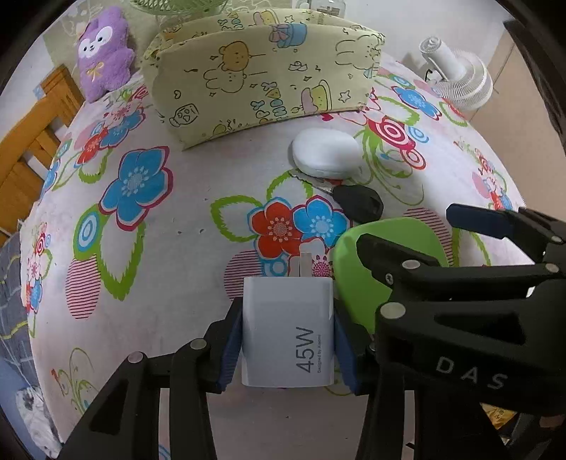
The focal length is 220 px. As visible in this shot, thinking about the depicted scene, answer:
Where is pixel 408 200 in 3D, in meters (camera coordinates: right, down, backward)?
(0.102, -0.039, -0.156)

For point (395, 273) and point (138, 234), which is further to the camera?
point (138, 234)

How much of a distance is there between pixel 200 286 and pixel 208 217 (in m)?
0.049

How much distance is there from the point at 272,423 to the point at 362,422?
0.058 meters

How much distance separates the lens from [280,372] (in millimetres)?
91

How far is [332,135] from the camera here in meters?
0.154

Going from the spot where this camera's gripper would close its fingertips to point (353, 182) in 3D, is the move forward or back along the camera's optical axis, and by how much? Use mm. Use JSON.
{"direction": "forward", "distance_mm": 29}

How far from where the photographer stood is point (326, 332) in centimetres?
9.7

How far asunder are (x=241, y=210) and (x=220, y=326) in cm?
8.4

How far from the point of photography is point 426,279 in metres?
0.060

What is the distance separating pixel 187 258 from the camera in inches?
5.30

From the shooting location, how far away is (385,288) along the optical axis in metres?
0.123

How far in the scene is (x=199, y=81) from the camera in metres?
0.109

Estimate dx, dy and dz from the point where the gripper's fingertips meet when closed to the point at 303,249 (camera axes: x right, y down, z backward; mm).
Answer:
(12, -33, -9)

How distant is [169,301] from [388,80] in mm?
399

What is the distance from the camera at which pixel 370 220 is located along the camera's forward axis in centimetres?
14.4

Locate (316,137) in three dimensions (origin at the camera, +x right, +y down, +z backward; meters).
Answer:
(0.024, -0.086, -0.152)

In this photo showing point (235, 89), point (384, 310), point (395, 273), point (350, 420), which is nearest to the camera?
point (384, 310)

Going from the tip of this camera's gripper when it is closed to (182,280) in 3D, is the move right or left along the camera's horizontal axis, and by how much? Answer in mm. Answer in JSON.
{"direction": "left", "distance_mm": 67}

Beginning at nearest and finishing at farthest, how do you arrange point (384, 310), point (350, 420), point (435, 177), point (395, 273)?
point (384, 310), point (395, 273), point (350, 420), point (435, 177)

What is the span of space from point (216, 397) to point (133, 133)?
0.892 feet

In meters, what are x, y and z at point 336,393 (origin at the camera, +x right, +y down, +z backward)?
(0.031, 0.089, -0.109)

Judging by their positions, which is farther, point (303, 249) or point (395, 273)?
point (303, 249)

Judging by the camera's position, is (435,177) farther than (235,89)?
Yes

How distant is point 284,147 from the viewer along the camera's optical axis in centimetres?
16.9

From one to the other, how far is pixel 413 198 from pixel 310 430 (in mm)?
190

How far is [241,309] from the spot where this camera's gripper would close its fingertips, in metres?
0.035
